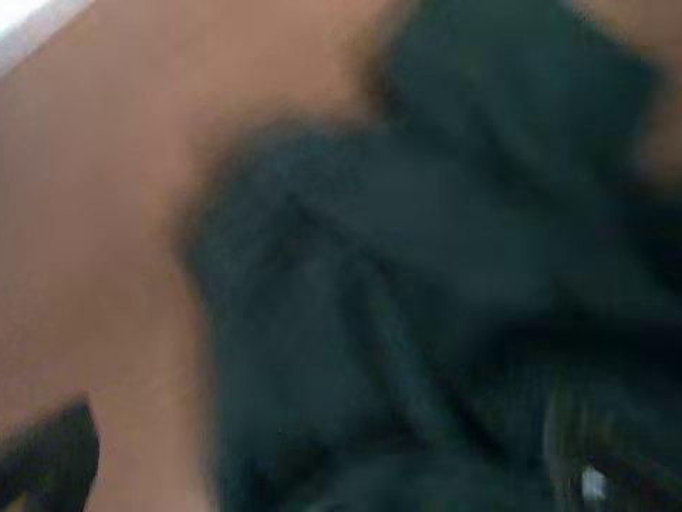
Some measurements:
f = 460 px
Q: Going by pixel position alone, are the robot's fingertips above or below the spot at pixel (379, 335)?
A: below
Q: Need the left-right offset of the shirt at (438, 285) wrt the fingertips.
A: 5.7 centimetres right
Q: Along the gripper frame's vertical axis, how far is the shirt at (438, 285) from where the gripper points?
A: 4.1 centimetres down
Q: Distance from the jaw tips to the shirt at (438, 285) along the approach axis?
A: around 13.0 centimetres
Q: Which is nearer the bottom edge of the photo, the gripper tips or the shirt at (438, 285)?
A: the gripper tips
